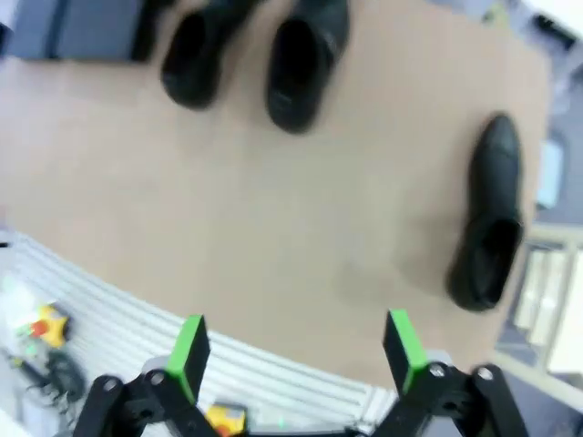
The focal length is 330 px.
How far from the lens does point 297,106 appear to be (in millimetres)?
366

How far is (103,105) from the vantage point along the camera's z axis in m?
0.50

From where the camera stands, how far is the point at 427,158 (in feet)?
1.40

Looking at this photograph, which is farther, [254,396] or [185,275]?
[254,396]

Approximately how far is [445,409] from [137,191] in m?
0.51

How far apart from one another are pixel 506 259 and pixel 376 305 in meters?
0.18

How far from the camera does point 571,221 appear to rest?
1151 mm

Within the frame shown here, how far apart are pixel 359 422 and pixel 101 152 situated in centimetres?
70.3

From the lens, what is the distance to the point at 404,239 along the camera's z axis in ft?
1.42

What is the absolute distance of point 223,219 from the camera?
468 mm

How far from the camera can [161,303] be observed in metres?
0.48

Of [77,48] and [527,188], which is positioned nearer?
[527,188]

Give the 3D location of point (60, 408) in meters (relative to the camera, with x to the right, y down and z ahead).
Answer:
(-0.642, 0.511, 0.650)

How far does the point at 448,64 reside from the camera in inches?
16.54

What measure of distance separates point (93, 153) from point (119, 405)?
1.812ft

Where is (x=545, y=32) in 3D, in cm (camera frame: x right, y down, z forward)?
(126.1, -95.6, 108.5)

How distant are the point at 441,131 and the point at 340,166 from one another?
15.6 cm

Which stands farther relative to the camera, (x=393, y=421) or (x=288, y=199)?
(x=288, y=199)

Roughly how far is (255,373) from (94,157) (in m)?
0.51

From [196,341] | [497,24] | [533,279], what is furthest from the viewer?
[533,279]

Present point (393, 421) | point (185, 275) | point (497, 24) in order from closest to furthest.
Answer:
point (393, 421), point (185, 275), point (497, 24)

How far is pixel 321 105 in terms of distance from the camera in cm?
44.7

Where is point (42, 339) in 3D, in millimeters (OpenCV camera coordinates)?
(-665, 307, 663)
